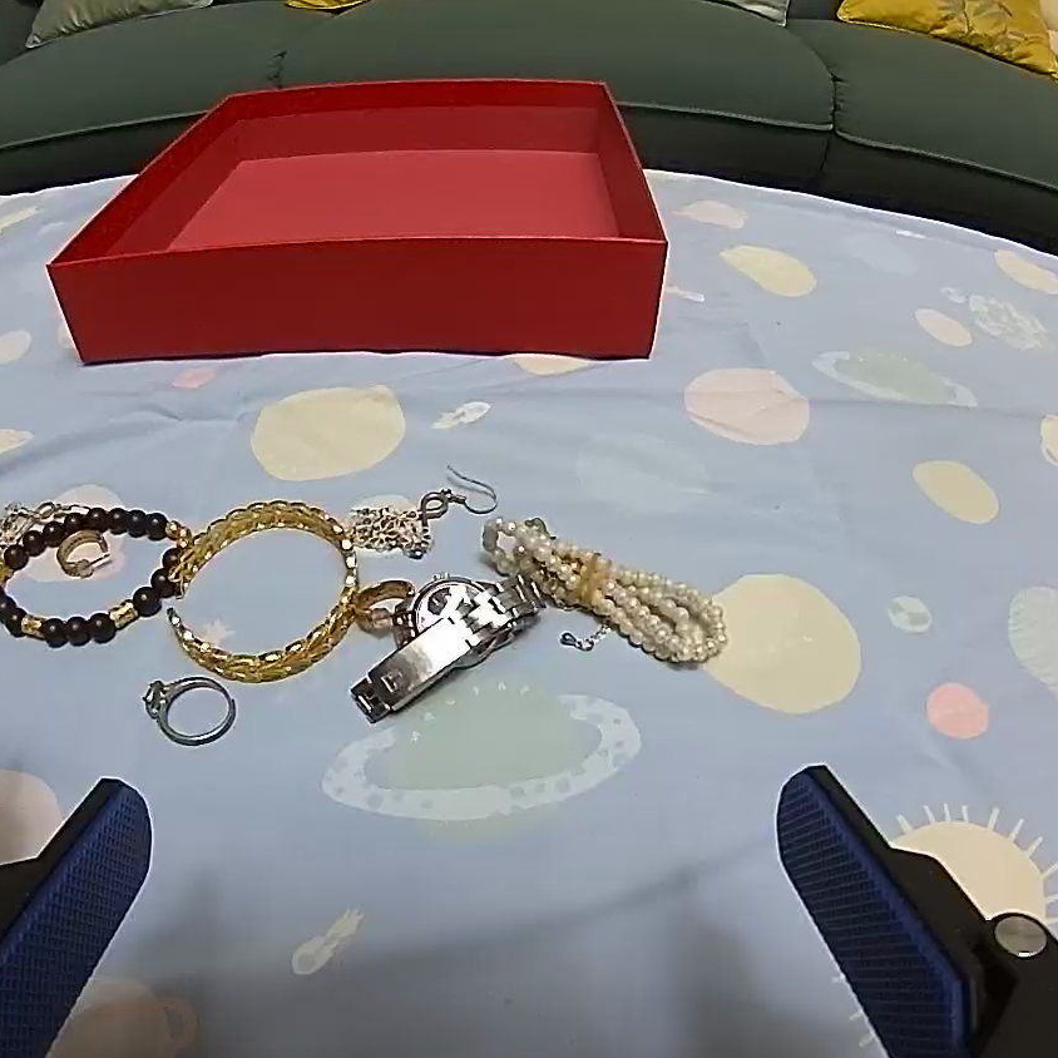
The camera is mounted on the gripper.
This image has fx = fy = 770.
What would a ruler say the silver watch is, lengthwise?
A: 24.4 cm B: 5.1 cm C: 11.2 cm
B: 5.1 cm
